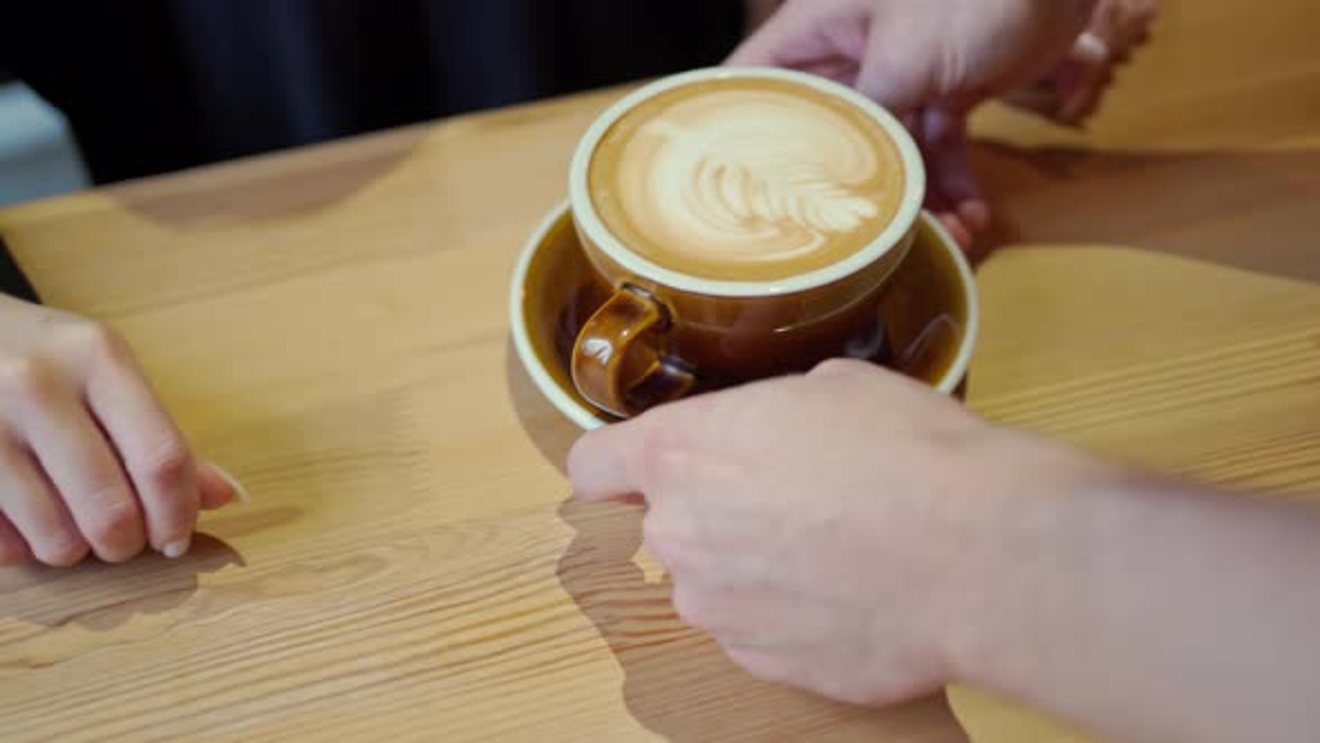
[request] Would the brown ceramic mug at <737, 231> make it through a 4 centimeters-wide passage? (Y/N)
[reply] N.
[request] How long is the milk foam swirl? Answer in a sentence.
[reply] Based on the photo, the length of the milk foam swirl is estimated at 8.1 centimeters.
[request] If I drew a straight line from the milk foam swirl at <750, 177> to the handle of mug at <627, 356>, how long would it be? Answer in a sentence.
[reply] In the real scene, the milk foam swirl at <750, 177> and the handle of mug at <627, 356> are separated by 6.9 centimeters, point to point.
